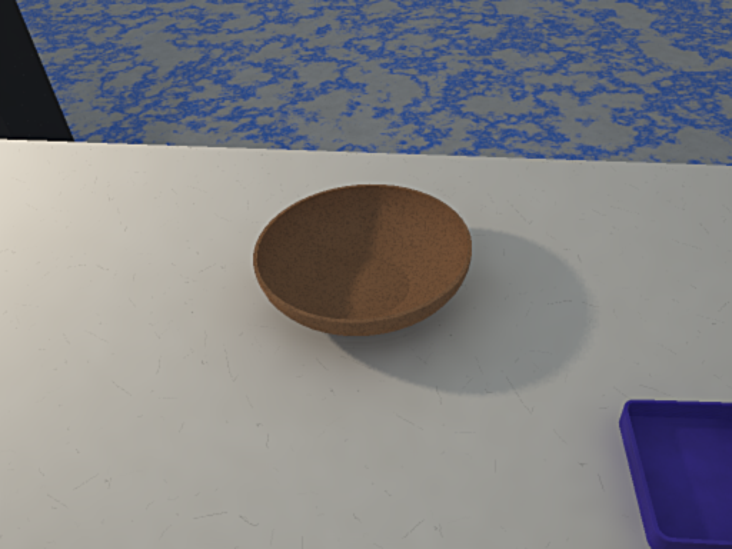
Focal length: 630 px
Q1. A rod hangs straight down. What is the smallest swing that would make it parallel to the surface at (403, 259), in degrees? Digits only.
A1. 68

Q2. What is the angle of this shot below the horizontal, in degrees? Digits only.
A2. 41

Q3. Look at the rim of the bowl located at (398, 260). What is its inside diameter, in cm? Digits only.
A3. 20.4

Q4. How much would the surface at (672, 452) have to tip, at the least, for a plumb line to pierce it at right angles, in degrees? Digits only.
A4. 0

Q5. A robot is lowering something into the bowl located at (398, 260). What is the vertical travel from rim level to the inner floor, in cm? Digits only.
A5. 5.5

